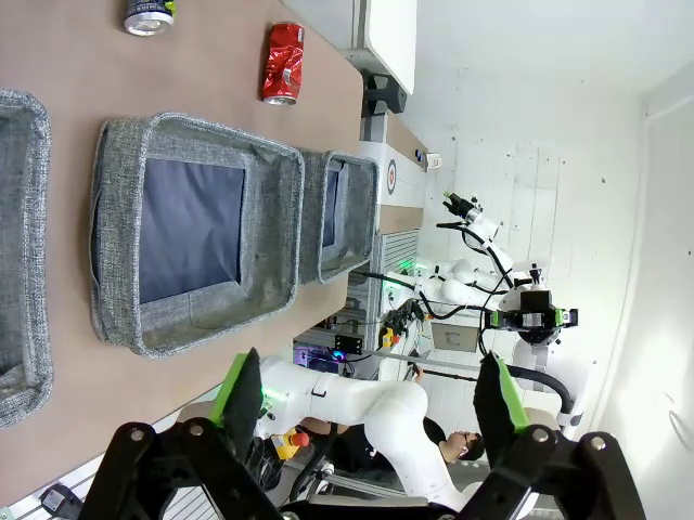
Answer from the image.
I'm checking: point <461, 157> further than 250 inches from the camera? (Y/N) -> N.
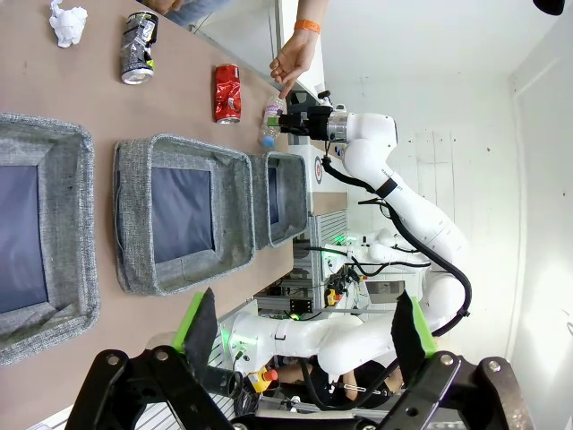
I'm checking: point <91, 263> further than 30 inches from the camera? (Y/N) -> N.
